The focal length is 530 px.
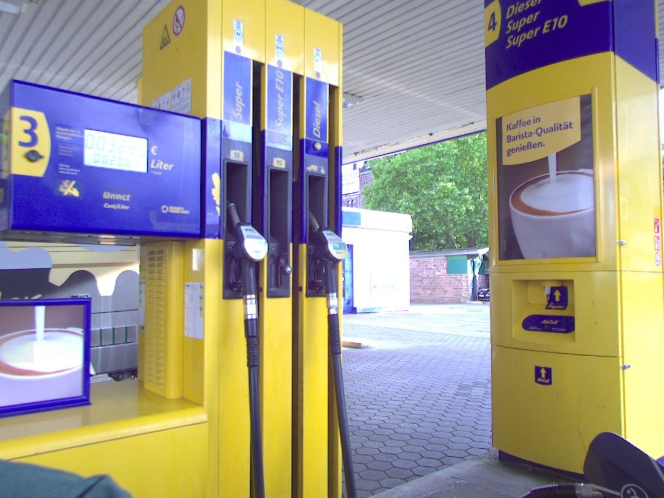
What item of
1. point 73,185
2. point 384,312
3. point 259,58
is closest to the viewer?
point 73,185

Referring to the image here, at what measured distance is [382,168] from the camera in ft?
138

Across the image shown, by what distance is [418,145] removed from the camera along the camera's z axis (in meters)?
13.1

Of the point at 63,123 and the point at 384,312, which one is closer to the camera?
the point at 63,123

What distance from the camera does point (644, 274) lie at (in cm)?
356

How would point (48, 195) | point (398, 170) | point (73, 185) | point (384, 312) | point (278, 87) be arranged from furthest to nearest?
1. point (398, 170)
2. point (384, 312)
3. point (278, 87)
4. point (48, 195)
5. point (73, 185)

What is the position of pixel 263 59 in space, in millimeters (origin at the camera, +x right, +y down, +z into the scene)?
(-192, -507, 1479)

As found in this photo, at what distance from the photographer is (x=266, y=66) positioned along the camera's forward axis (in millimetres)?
1471

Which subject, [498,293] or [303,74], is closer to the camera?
[303,74]

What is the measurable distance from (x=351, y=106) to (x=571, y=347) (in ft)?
40.1

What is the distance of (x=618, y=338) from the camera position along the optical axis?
48.9 feet

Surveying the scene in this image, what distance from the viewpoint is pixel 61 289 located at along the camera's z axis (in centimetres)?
485

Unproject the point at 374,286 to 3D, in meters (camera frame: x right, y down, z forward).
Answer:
(1.90, 1.64, 24.25)

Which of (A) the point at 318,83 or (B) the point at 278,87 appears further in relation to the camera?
(B) the point at 278,87

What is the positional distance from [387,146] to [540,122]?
33.5ft

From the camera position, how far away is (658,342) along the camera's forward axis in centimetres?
564

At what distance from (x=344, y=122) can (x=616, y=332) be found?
673 inches

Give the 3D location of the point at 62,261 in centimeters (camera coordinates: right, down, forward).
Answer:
(-248, 11, 479)

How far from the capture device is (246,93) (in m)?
1.79

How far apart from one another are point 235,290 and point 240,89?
1935cm

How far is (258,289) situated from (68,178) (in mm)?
19067

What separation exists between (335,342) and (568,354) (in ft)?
15.4

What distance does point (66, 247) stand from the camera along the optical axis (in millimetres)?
4822
